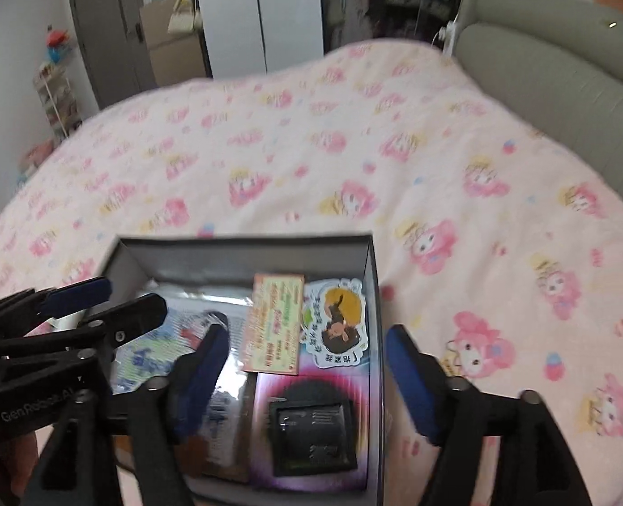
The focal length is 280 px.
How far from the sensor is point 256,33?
4.275 feet

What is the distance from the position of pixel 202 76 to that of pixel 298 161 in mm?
1663

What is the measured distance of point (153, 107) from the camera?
78.7 centimetres

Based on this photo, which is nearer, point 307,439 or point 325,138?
point 307,439

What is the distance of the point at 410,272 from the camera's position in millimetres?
324

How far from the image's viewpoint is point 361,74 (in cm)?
72.8

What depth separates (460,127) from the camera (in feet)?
1.450

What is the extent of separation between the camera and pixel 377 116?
1.894 ft

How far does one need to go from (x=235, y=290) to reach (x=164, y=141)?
557mm

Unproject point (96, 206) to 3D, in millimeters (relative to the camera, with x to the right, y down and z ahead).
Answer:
(-482, -107, 479)

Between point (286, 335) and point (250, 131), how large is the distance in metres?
0.525

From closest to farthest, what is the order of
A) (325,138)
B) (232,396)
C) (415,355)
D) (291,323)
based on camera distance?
(415,355), (232,396), (291,323), (325,138)

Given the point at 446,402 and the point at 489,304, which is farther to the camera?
the point at 489,304

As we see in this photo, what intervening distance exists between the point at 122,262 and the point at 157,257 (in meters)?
0.050

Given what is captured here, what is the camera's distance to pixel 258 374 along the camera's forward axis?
242 millimetres

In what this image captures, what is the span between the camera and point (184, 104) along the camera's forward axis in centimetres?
75.3

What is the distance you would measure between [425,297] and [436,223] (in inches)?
4.61

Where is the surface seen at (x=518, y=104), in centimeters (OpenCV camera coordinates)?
(59.8, -43.0, 54.4)

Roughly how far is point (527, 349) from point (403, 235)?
0.220 meters

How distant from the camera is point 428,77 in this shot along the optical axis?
654 mm

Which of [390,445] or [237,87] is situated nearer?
[390,445]

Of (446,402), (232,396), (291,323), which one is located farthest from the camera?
(291,323)

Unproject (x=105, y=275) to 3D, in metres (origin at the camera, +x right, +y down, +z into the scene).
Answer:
(-0.238, 0.025, 0.256)
